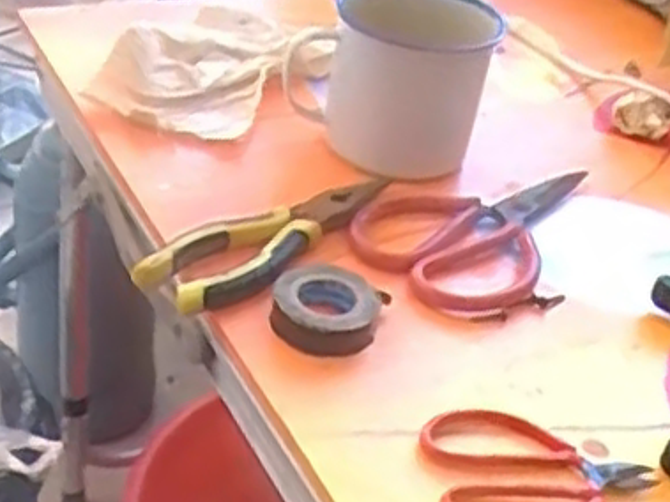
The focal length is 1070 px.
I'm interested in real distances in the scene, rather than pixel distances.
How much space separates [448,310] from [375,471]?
0.128m

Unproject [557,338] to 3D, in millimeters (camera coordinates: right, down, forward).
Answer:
(117, 46, 578)

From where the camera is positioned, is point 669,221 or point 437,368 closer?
point 437,368

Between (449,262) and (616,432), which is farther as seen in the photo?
(449,262)

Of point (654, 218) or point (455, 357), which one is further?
point (654, 218)

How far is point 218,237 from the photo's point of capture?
1.944 feet

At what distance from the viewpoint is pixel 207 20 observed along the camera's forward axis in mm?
794

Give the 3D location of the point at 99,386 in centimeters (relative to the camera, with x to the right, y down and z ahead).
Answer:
(-23.8, 13.7, 107.1)

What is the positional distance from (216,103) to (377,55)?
0.445ft

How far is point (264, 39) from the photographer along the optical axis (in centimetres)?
77.9

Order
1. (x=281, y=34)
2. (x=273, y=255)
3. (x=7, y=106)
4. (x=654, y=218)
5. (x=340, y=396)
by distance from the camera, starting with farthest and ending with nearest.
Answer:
(x=7, y=106) → (x=281, y=34) → (x=654, y=218) → (x=273, y=255) → (x=340, y=396)

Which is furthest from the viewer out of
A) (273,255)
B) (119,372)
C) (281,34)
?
(119,372)

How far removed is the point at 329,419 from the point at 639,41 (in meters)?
0.604

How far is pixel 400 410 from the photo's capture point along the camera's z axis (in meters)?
0.514

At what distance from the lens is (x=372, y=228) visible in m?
0.633

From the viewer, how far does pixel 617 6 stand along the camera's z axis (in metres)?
0.986

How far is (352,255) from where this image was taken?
60.9cm

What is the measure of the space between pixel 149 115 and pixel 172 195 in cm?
6.7

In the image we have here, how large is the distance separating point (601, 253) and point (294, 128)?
223 millimetres

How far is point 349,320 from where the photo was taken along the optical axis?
538 mm

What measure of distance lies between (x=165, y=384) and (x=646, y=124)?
694 mm

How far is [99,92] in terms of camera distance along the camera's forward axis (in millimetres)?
728

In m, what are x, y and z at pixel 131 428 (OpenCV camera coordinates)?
(-0.220, 0.193, 1.150)
